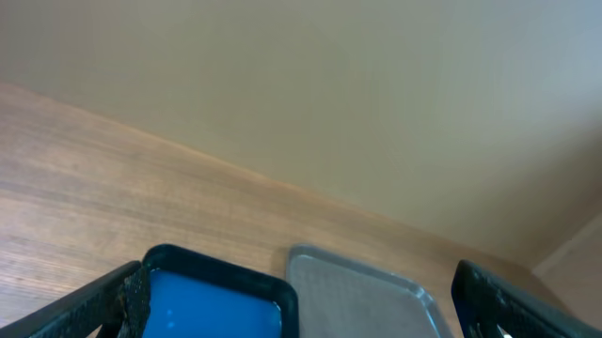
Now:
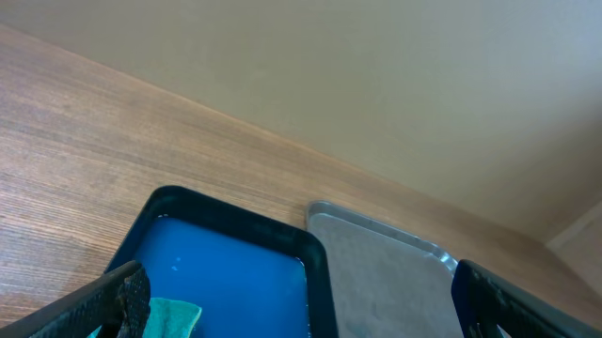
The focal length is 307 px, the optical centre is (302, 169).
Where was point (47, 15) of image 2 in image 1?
[60, 80]
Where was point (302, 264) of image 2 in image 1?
[278, 308]
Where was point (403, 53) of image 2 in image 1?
[380, 102]
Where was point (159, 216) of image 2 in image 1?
[152, 270]
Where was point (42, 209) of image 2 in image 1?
[53, 270]
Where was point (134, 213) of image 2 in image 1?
hidden
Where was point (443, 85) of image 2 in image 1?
[419, 129]
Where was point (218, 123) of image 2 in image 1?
[211, 169]
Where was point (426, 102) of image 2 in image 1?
[404, 144]
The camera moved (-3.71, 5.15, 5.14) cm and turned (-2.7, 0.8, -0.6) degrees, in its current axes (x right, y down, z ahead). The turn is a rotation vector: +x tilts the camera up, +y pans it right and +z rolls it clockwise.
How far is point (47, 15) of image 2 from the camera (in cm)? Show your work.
Match in image 1: (60, 80)
Lens distortion: small
With the camera's turn undone = (60, 80) rotated by (2.7, -0.8, 0.6) degrees = (50, 60)
Disparity in y = 60 - 15 = 45 px
Pixels from centre = 60 - 169 = -109 px
Depth = (focal length * move down - pixels from centre * move ahead) / disparity = (307 * 5.15 - (-109) * 5.14) / 45 = (1581.05 - (-560.26)) / 45 = 2141.31 / 45 = 47.6 cm
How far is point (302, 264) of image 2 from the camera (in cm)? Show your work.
Match in image 1: (278, 308)
Lens distortion: small
With the camera's turn undone = (278, 308) rotated by (2.7, -0.8, 0.6) degrees = (273, 291)
Disparity in x = 273 - 302 = -29 px
Pixels from centre = 273 - 302 = -29 px
Depth = (focal length * move right - pixels from centre * move ahead) / disparity = (307 * (-3.71) - (-29) * 5.14) / (-29) = (-1138.97 - (-149.06)) / (-29) = -989.91 / (-29) = 34.1 cm
